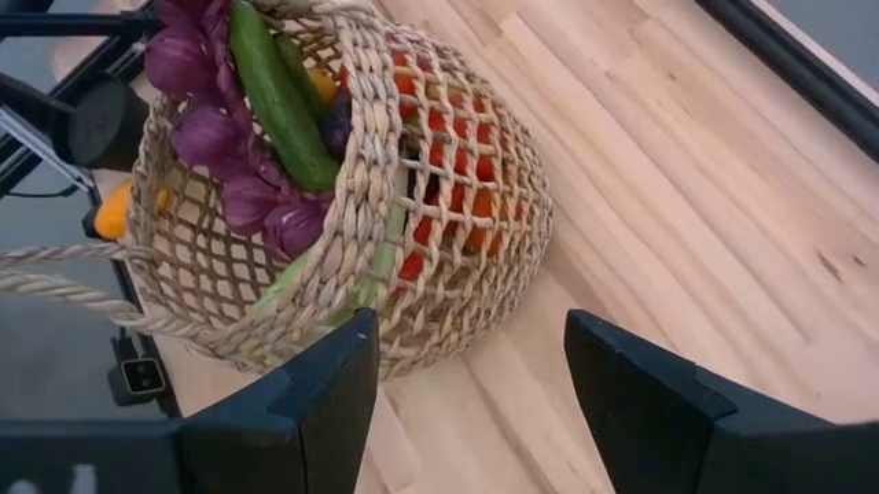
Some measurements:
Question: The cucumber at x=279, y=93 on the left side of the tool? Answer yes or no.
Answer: yes

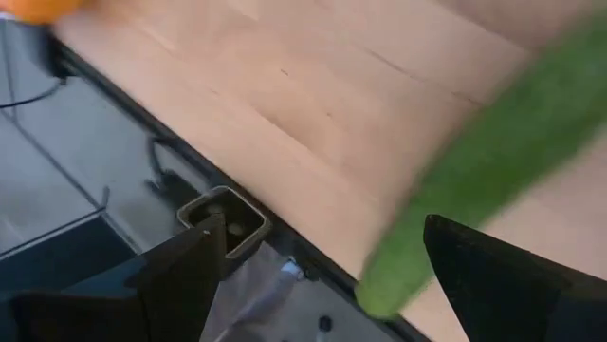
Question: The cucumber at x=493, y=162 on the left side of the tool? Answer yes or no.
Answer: no

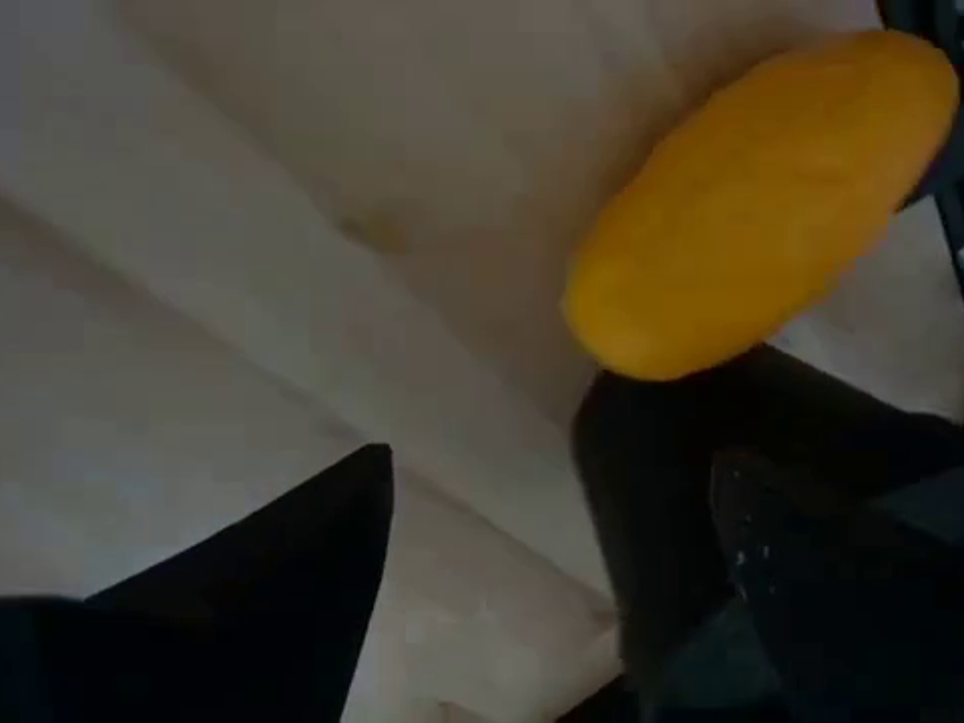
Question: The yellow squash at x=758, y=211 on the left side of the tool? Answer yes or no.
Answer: no

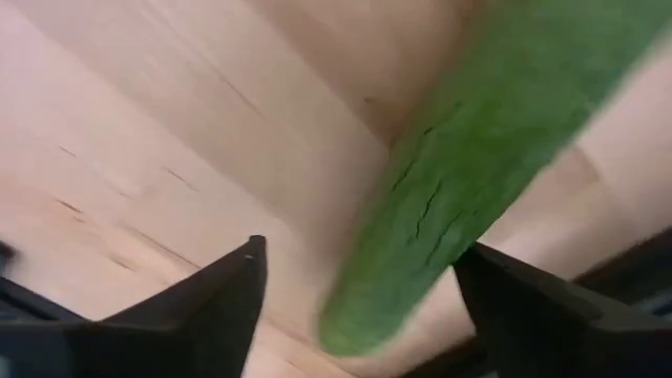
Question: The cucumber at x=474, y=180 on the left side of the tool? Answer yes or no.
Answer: no

